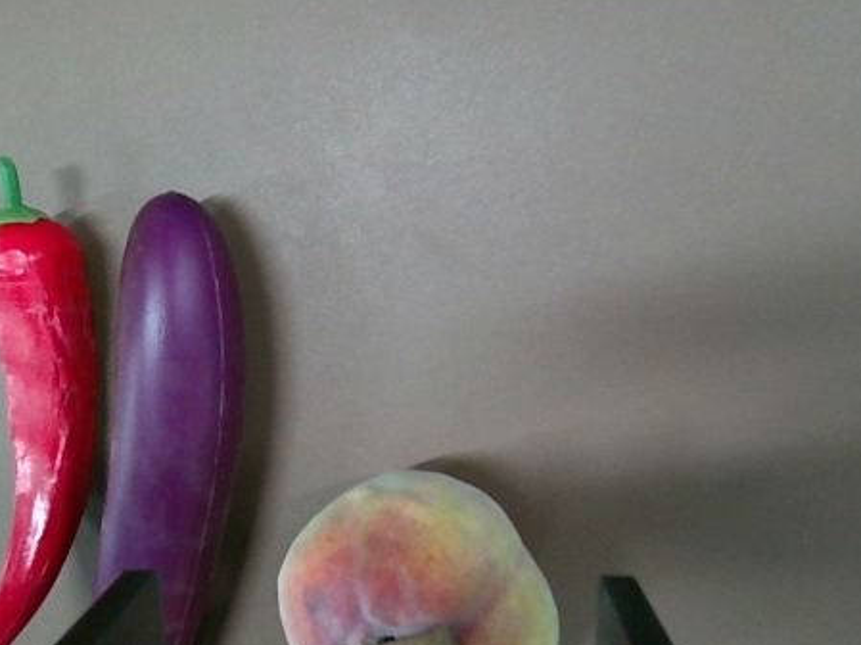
Lining my fingers up with the peach takes a sideways move of 0.007 m to the right.
In image space, the end effector points at the peach after moving down.
